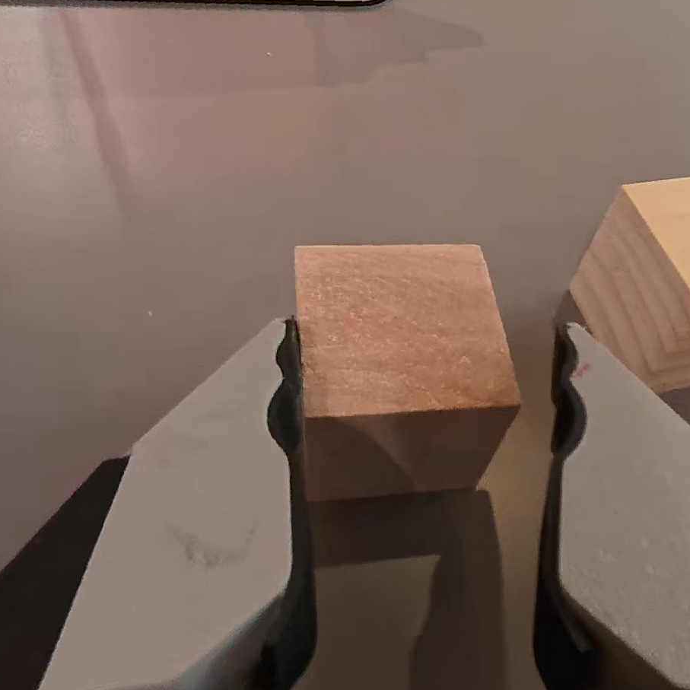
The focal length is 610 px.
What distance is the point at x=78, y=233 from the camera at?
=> 23.1 centimeters
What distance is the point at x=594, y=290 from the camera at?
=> 20.8 centimeters
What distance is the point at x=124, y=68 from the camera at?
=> 28.6 centimeters
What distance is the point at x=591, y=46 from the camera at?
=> 32.4 centimeters
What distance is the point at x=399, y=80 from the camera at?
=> 29.5 centimeters
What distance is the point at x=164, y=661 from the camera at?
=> 6.6 centimeters
